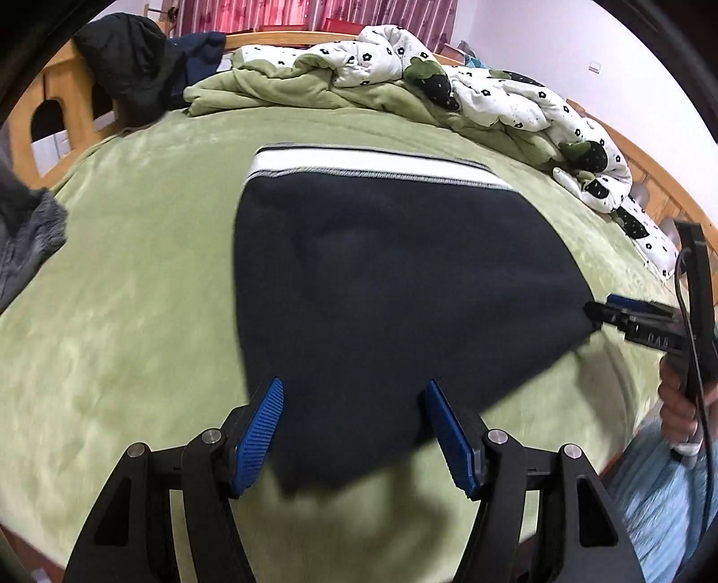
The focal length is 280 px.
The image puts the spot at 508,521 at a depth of 4 centimeters.
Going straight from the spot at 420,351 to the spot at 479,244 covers 11 centimeters.
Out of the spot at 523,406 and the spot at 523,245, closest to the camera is the spot at 523,406.
